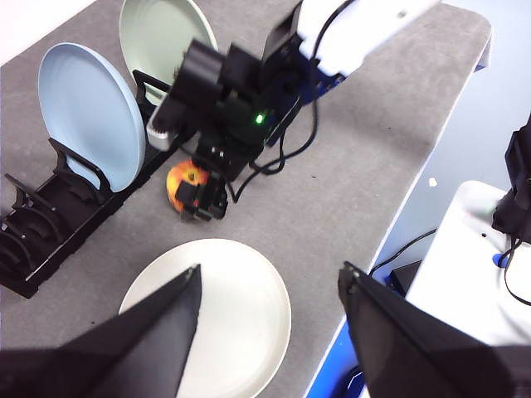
Once the photo is flipped top to bottom, which side of the frame holds the apple, right or left?
left
Which of the gripper's sides, left or right, faces away from the apple from the wrist camera's view?
right
